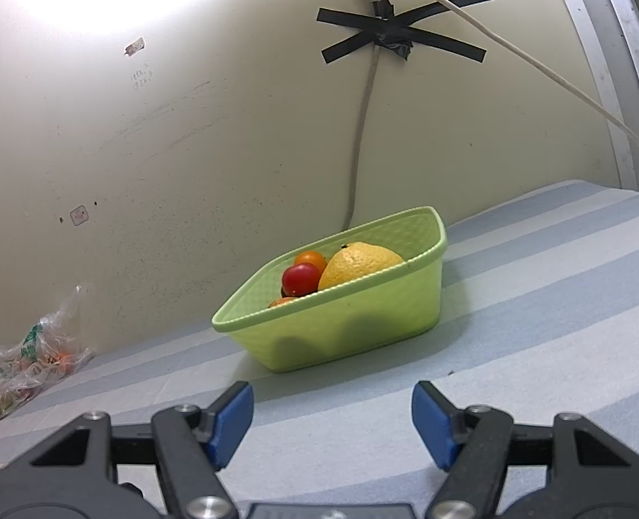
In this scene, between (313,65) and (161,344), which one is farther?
(161,344)

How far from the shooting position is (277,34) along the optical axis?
1.517ft

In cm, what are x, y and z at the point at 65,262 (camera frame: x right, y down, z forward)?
(-40.7, -0.3, 57.7)

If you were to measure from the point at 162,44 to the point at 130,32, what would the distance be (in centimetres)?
5.9

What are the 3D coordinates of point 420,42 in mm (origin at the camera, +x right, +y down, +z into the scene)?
(120, -266, 446)

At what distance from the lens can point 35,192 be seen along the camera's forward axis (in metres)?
0.548

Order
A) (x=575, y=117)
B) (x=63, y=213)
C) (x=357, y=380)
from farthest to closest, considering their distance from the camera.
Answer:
(x=63, y=213), (x=575, y=117), (x=357, y=380)

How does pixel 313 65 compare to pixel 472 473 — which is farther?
pixel 313 65

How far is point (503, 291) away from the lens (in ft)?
0.866

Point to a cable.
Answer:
(355, 157)

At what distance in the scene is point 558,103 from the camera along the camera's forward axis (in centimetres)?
45.0

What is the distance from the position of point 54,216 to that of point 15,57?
0.290 meters

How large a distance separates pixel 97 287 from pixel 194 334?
0.222m

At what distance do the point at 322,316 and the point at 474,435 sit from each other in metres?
0.182

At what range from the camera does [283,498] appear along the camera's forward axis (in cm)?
16.8

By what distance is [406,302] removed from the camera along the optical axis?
248 millimetres

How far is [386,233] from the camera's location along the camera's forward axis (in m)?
0.396

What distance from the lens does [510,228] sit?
38.1 cm
